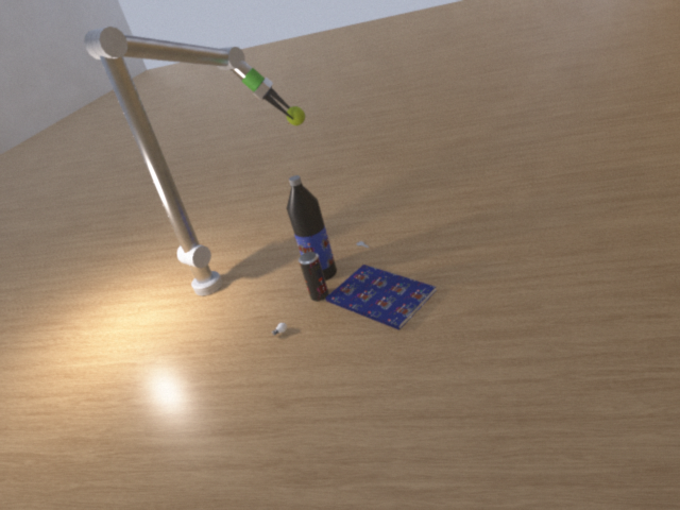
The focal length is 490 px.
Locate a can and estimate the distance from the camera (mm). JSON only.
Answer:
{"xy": [313, 276], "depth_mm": 1297}

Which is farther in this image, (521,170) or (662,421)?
(521,170)

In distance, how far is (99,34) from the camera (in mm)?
1112

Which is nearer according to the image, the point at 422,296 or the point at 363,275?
the point at 422,296

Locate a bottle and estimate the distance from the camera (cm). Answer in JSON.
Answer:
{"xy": [309, 225], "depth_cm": 132.0}

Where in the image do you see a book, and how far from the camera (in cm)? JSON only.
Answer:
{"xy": [381, 295], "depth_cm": 128.5}

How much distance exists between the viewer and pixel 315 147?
2353mm

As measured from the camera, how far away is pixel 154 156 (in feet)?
4.20

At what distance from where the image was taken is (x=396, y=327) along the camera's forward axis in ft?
3.88

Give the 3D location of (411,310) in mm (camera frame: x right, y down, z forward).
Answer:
(176, 137, 1211)

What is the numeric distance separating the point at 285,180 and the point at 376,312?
1.03 meters

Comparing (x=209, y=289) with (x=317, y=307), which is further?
(x=209, y=289)

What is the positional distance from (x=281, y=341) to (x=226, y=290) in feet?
1.09

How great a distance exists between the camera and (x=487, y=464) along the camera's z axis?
0.86 meters

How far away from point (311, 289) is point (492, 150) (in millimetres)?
1003

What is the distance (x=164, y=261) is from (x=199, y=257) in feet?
1.19

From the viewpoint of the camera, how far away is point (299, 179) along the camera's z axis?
128.3cm

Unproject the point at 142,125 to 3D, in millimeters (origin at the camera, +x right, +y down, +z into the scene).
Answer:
(-494, -324, 1239)

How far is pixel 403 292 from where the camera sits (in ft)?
4.19

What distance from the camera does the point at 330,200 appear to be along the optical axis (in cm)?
184.4
